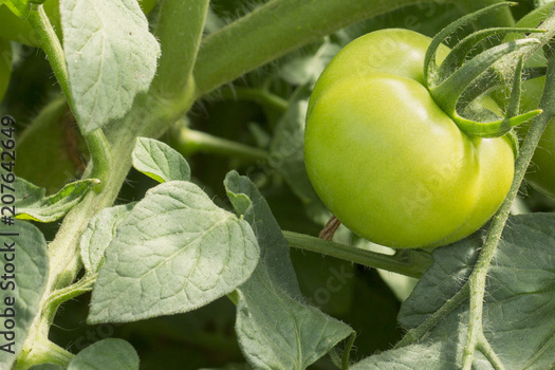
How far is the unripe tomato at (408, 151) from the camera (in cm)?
80.7
